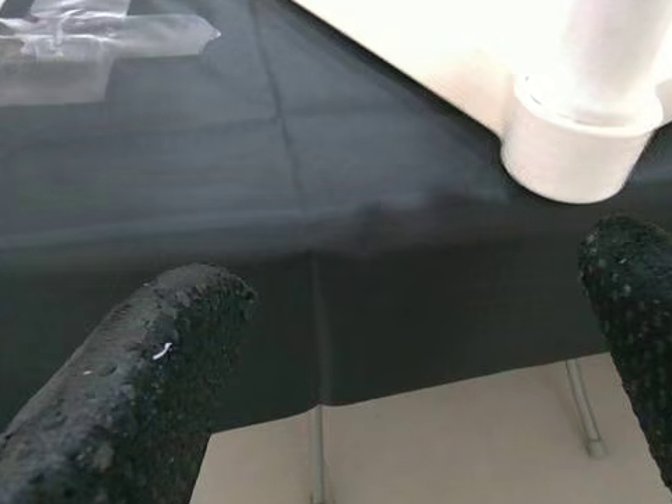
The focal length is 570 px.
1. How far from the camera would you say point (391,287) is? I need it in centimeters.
23.7 cm
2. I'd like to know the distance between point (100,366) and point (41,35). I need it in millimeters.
307 mm
